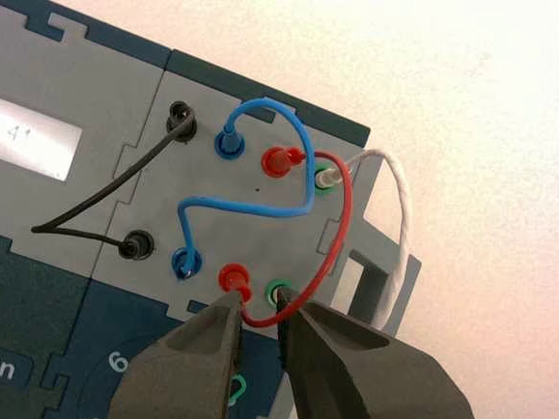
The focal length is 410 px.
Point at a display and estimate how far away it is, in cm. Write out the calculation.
Pixel: (19, 133)
Endpoints: (9, 162), (28, 109)
Size in pixels = √((28 − 9)² + (162 − 109)²) = 56 px
Physical size ≈ 2.5 cm
Depth = focal length × physical size / size in pixels = 410 × 2.5 / 56 = 18.3 cm
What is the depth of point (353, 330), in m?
0.10
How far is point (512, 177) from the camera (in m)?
0.31
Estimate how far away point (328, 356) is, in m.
0.09
